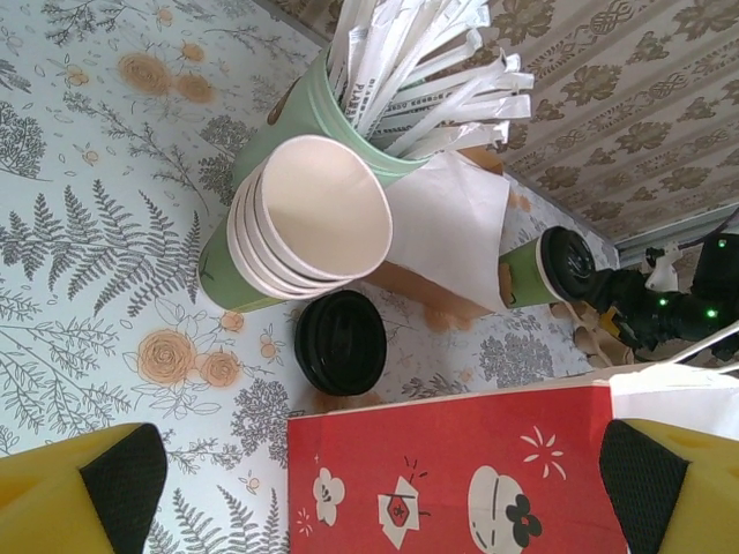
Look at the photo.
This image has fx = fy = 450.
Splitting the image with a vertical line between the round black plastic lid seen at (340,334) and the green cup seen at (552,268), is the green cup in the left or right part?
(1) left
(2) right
2
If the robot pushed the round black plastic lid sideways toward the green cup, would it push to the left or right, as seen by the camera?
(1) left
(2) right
2
